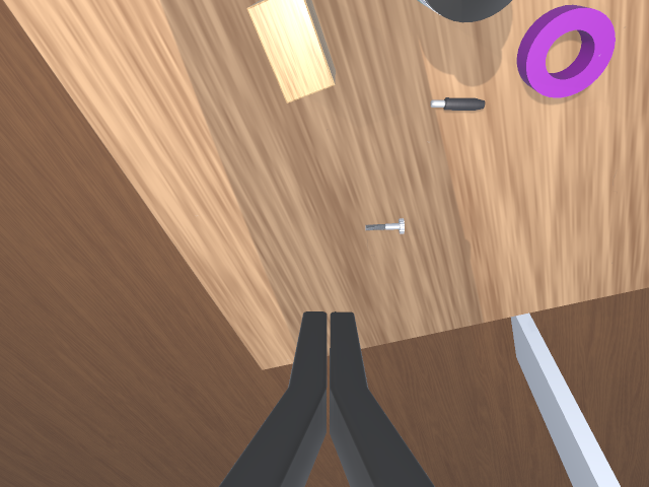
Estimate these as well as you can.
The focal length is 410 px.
how about the plug at pixel column 458, row 103, is it farther than 10 centimeters from the camera Answer: Yes
Tell me how far into the scene the bolt at pixel column 387, row 226 sits, measured from the camera. (Unit: centimeters) No need to be exact. Answer: 38 centimeters
Camera-to-block at pixel column 294, row 46 range in centimeters? No need to be exact. Answer: 26 centimeters
